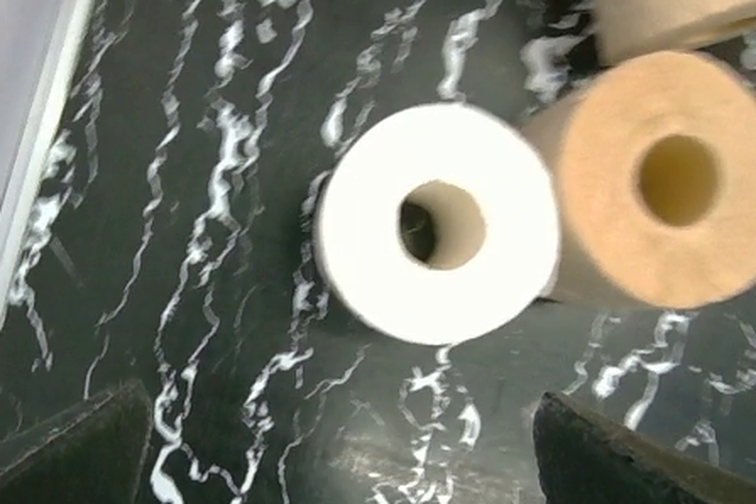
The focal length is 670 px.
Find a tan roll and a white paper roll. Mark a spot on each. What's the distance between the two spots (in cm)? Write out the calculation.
Tan roll: pixel (673, 168), depth ≈ 30.8 cm
White paper roll: pixel (445, 158), depth ≈ 28.7 cm
Gap across the image ≈ 11.0 cm
Depth gap = 30.8 − 28.7 = 2.1 cm
Distance = √(gap across the image² + depth gap²) = √(11.0² + 2.1²) = 11.2 cm
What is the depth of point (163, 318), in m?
0.382
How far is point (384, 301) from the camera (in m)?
0.289
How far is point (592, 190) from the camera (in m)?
0.288
